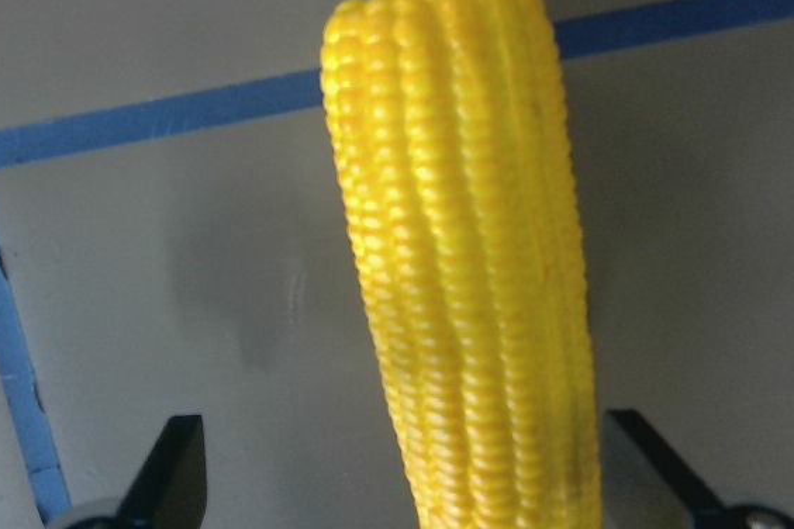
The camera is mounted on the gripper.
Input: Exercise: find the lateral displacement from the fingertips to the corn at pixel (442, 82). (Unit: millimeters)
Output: 6 millimetres to the right
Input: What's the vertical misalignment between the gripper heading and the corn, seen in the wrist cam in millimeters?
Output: 82 millimetres up
